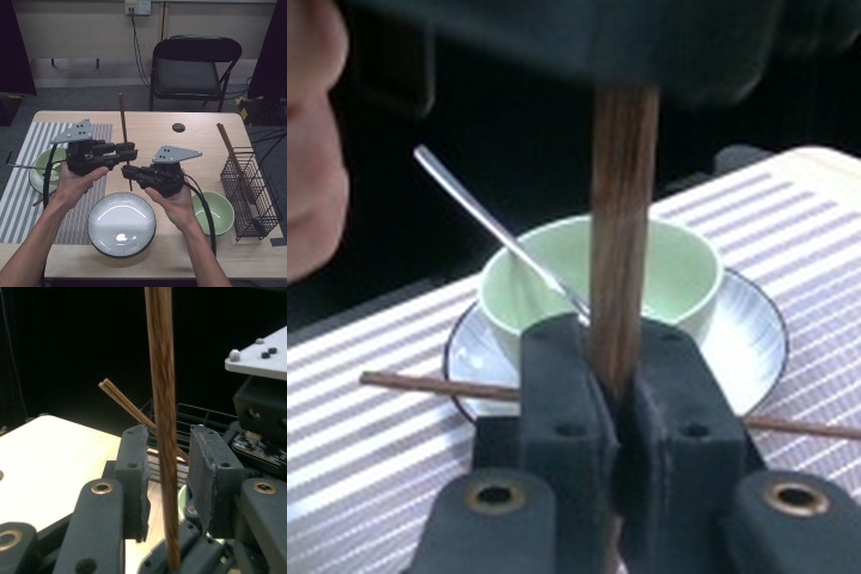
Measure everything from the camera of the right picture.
the green cup at (680, 276)/the spot at pixel (859, 572) closer to camera - The spot at pixel (859, 572)
estimated depth of the spot at pixel (543, 283) - 410 millimeters
estimated depth of the spot at pixel (701, 437) - 78 millimeters
sensor-to-spot at pixel (532, 108) distance - 1459 millimeters
depth to the spot at pixel (783, 263) - 498 millimeters
Distance (the green cup at (680, 276), the spot at pixel (594, 421)) - 322 millimeters
